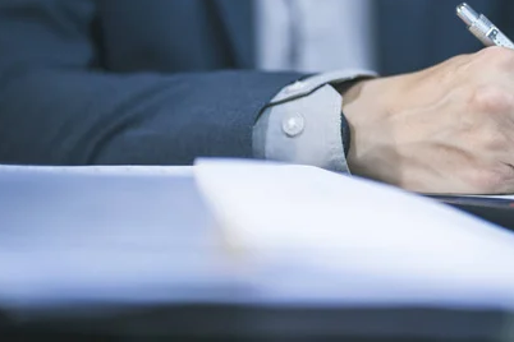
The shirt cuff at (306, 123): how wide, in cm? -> 6.2 cm
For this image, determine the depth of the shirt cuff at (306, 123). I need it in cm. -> 56.0 cm
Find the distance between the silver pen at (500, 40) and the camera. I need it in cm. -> 58.2 cm
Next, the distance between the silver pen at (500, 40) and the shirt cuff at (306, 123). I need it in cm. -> 11.0 cm
